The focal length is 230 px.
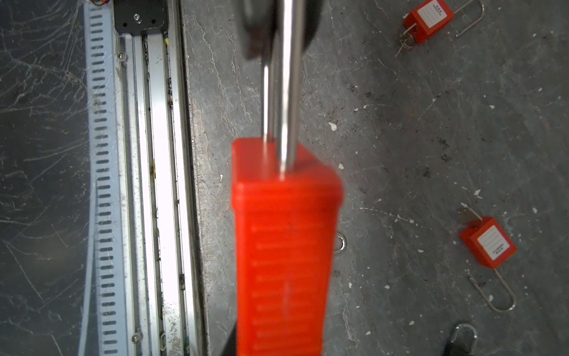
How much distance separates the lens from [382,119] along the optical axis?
0.33 metres

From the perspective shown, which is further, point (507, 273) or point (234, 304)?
point (507, 273)

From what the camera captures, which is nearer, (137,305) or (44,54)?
(137,305)

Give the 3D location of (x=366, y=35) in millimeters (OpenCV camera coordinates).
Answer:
(113, -186, 337)

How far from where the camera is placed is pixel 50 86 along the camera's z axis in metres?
0.31

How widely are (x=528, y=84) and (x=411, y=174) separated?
19.8 centimetres

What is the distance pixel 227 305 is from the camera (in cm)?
29.6

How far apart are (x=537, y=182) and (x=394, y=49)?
0.819 feet

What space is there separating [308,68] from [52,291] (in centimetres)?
43.7

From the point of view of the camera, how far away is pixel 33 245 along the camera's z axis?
28.7 cm

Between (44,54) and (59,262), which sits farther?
(44,54)

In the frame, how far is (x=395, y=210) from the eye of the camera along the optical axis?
0.32 meters

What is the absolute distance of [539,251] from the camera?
322mm

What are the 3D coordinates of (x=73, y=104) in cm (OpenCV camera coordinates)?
(-29.1, -9.5, 30.6)

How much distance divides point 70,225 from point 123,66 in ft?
0.70

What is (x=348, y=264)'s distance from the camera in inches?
12.13

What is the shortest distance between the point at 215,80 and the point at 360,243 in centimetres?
28.4

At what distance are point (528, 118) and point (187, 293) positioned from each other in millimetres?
503

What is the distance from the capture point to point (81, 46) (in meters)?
0.31

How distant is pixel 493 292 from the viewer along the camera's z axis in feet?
1.03

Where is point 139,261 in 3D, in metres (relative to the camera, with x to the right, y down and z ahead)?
(-0.189, 0.102, 0.293)
